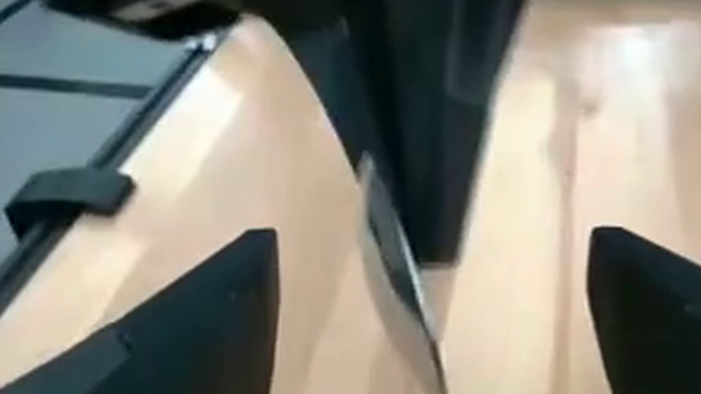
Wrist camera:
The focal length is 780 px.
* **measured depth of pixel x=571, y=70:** 43.8 centimetres
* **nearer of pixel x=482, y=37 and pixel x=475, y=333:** pixel x=482, y=37
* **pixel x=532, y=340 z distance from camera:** 29.3 centimetres
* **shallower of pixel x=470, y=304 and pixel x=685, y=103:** pixel x=470, y=304
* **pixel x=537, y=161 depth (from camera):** 37.6 centimetres
